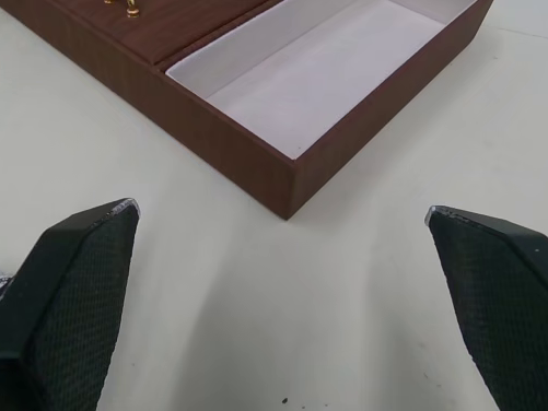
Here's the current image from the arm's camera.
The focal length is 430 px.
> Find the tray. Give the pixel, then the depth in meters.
<232, 31>, 0.16 metres
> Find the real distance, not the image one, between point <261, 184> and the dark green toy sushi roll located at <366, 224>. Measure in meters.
Not in the image
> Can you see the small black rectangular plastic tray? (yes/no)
No
